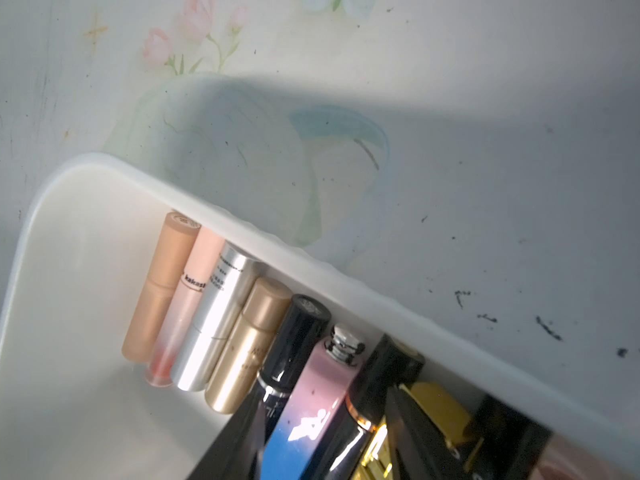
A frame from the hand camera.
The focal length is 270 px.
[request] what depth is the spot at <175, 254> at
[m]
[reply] About 0.142 m.
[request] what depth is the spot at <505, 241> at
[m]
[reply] About 0.109 m.
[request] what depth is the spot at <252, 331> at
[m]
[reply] About 0.126 m.
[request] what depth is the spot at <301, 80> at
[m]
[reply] About 0.145 m.
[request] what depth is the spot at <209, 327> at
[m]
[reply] About 0.130 m.
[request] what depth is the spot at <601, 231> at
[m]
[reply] About 0.099 m.
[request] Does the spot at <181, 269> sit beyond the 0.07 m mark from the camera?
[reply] yep
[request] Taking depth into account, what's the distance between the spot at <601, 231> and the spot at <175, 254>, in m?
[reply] Best guess: 0.184 m.
